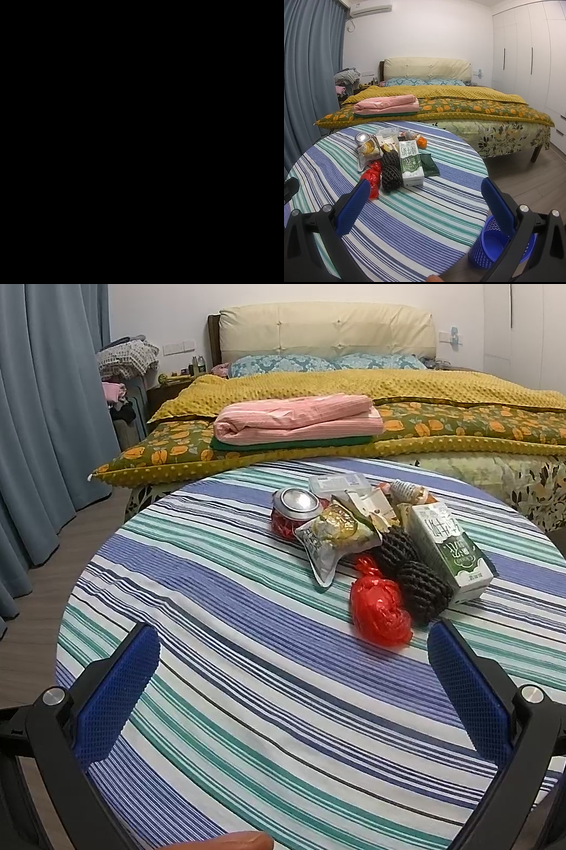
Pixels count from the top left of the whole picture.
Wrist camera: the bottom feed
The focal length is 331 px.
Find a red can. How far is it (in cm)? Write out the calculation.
Position in the image: (294, 510)
Edge pixels: (271, 531), (307, 491)
Apparent span = sqrt((307 - 271)^2 + (531 - 491)^2) = 54 px
Physical span: about 7.2 cm
Depth = focal length * physical span / apparent span = 331 * 7.2 / 54 = 44.1 cm
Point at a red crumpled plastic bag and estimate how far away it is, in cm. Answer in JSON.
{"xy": [379, 607], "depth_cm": 27.9}
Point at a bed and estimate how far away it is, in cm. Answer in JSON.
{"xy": [402, 429], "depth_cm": 69.2}
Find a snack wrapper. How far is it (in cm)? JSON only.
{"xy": [335, 537], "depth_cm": 35.2}
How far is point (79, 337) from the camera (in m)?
1.306
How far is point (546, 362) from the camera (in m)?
1.651
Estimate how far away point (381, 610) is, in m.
0.275
